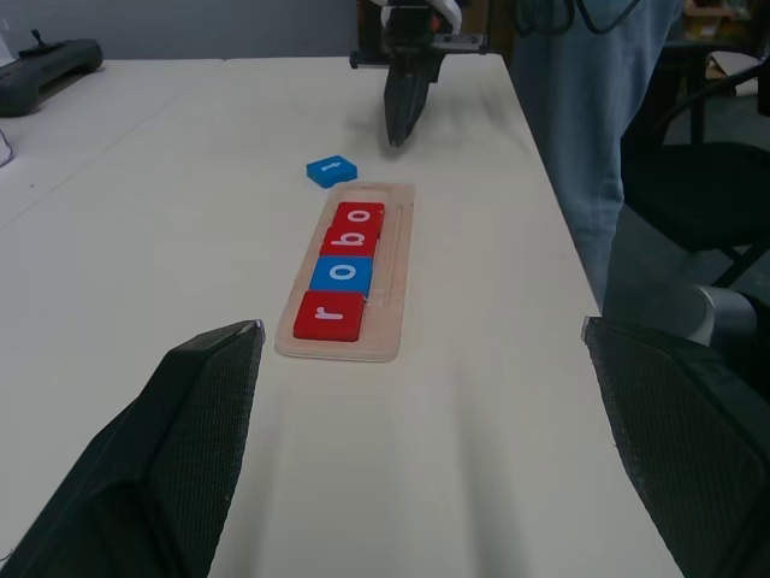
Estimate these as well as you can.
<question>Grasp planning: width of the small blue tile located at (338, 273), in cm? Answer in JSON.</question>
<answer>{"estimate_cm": 2.8}</answer>
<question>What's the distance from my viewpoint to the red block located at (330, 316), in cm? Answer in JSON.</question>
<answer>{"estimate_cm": 21.2}</answer>
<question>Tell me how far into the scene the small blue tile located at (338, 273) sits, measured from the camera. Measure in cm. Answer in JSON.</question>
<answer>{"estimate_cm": 23.4}</answer>
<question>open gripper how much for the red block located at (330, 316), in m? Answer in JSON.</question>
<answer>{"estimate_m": 0.029}</answer>
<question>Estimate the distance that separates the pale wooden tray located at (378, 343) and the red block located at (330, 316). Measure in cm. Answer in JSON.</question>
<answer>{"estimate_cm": 2.6}</answer>
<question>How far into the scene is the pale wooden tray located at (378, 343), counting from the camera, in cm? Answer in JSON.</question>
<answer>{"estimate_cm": 20.5}</answer>
